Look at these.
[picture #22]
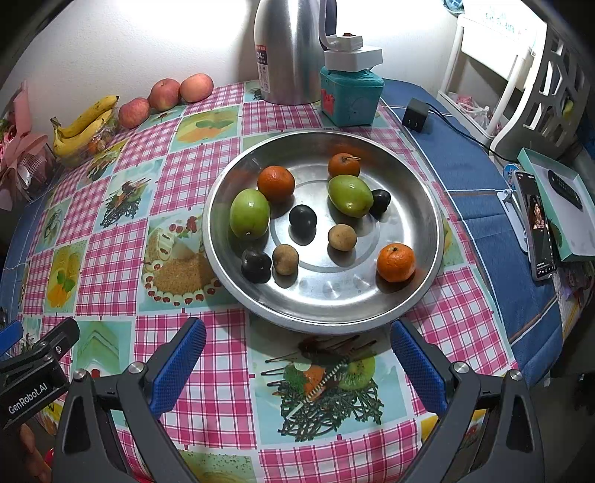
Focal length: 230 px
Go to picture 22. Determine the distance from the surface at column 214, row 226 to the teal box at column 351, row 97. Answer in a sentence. A string stretched from the surface at column 214, row 226 to the teal box at column 351, row 97 would measure 249 millimeters.
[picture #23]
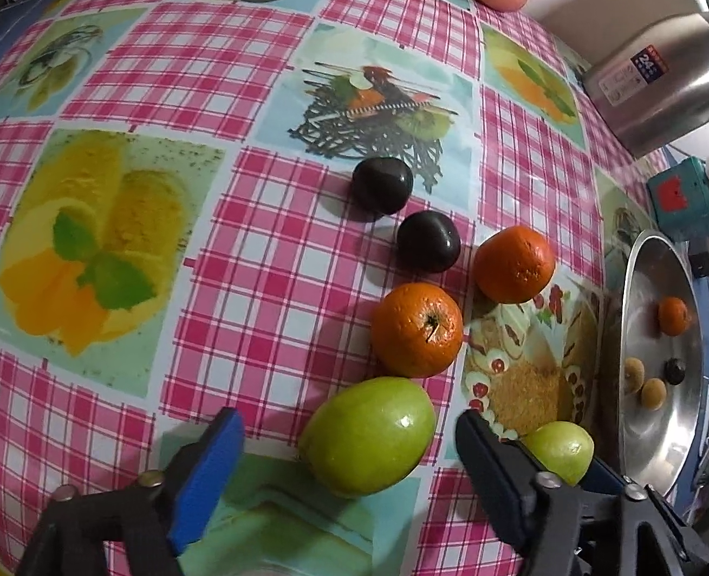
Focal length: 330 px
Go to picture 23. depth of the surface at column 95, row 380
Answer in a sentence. From where the picture was taken, the surface at column 95, row 380 is about 101 millimeters away.
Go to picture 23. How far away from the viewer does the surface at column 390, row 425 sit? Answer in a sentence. The surface at column 390, row 425 has a depth from the camera of 98 millimeters.
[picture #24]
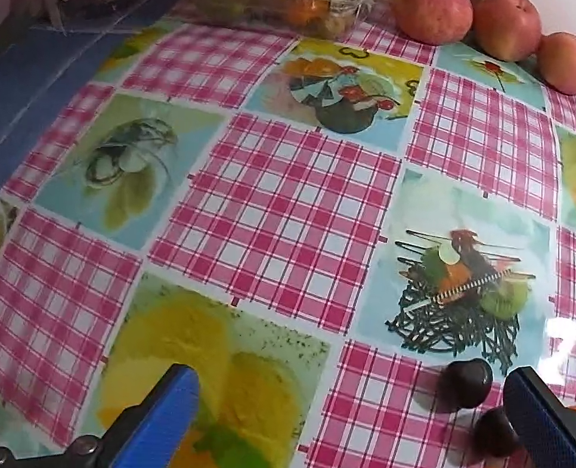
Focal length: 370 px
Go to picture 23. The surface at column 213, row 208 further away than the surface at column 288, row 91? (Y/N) N
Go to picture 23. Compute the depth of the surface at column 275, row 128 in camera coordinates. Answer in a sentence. Looking through the camera, the surface at column 275, row 128 is about 146 millimeters away.
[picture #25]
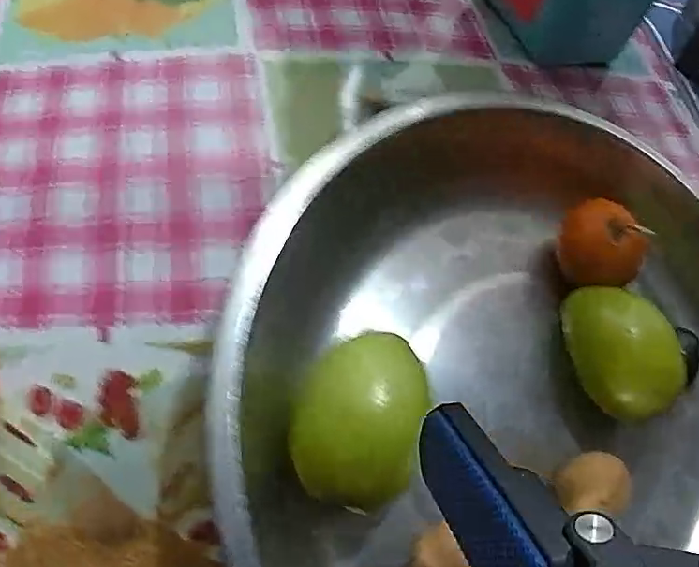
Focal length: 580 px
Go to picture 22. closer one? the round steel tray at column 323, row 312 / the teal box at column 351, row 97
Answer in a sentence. Between the teal box at column 351, row 97 and the round steel tray at column 323, row 312, the nearer to the camera turns out to be the round steel tray.
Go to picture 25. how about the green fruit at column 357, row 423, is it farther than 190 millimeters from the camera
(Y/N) N
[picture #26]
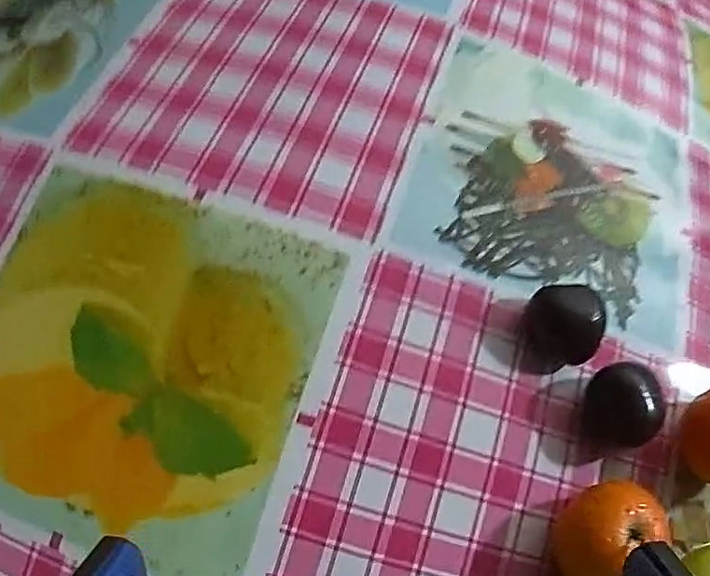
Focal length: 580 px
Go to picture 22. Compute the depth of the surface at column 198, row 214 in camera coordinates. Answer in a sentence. The range from the camera to the surface at column 198, row 214 is 238 millimeters.
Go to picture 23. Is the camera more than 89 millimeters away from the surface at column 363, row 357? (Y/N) Y
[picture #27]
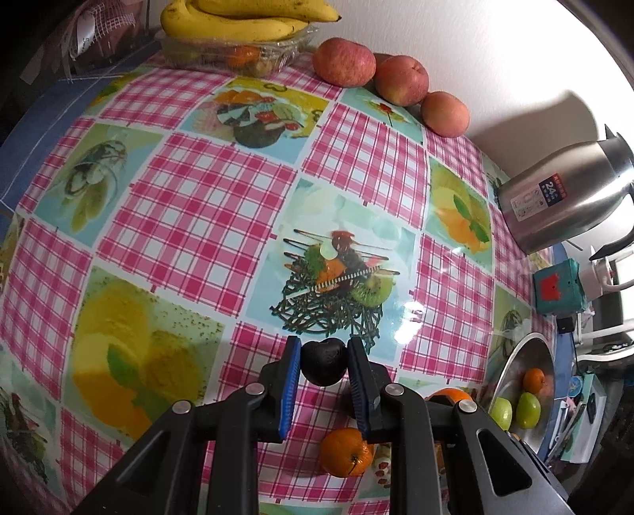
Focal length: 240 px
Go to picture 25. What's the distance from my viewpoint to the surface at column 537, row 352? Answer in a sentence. From where the picture was taken, the surface at column 537, row 352 is about 204 millimeters away.
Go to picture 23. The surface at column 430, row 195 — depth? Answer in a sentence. The distance between the lens and the surface at column 430, row 195 is 160 millimeters.
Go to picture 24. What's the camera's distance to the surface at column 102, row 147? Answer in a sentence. Relative to the camera, the surface at column 102, row 147 sits at a depth of 247 millimeters.
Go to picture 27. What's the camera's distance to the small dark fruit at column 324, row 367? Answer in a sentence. Looking through the camera, the small dark fruit at column 324, row 367 is about 115 millimeters away.
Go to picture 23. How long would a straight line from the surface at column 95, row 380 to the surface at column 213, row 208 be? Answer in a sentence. The Euclidean distance from the surface at column 95, row 380 to the surface at column 213, row 208 measures 88 millimeters.
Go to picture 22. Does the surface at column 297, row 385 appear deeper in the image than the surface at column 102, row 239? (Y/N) N
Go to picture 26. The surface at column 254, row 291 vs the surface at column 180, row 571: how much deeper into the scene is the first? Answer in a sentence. How much farther the surface at column 254, row 291 is than the surface at column 180, row 571 from the camera: 37 millimeters.
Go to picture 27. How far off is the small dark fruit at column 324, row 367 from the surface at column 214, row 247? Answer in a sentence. The direct distance between the surface at column 214, row 247 and the small dark fruit at column 324, row 367 works out to 104 millimeters.
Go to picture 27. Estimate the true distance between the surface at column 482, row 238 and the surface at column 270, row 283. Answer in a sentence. The direct distance between the surface at column 482, row 238 and the surface at column 270, row 283 works out to 246 millimeters.
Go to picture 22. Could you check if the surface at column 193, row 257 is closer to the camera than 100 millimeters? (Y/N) N
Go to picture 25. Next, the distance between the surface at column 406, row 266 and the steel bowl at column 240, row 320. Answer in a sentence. A straight line from the surface at column 406, row 266 to the steel bowl at column 240, row 320 would be 74 millimeters long.
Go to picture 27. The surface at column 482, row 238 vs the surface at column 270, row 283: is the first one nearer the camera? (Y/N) N
